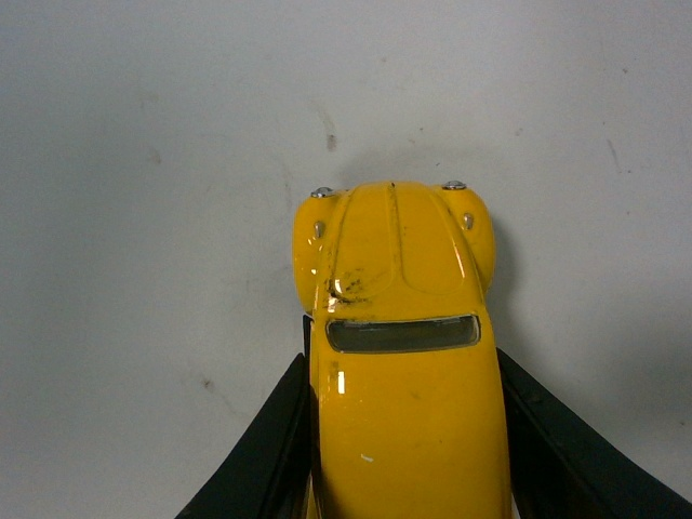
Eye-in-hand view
Along the viewing direction, how far away is the spot at pixel x=474, y=208?
[A] 10.1 centimetres
[B] 40.6 centimetres
[C] 16.0 centimetres
[D] 25.5 centimetres
A
The spot at pixel x=400, y=298 or the spot at pixel x=437, y=36: which one is farther away from the camera?
[A] the spot at pixel x=400, y=298
[B] the spot at pixel x=437, y=36
B
What distance is the spot at pixel x=560, y=119 from the camera at?
[A] 3.0 centimetres
[B] 6.4 centimetres
[C] 13.6 centimetres
C
the depth at the spot at pixel x=171, y=226?
[A] 12.7 centimetres
[B] 53.6 centimetres
[C] 26.1 centimetres
[D] 110.4 centimetres
A
